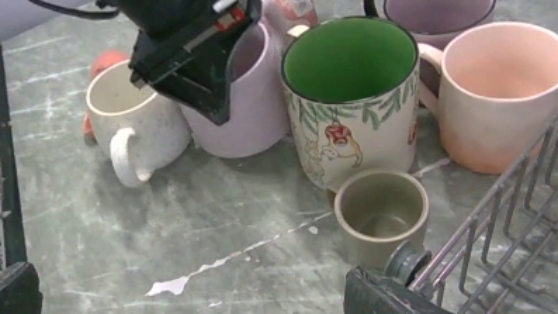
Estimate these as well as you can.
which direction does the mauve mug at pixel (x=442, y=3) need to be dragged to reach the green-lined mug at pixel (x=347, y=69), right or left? left
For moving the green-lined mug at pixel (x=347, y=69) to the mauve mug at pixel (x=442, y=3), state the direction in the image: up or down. up
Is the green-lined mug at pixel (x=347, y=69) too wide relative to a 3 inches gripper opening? yep
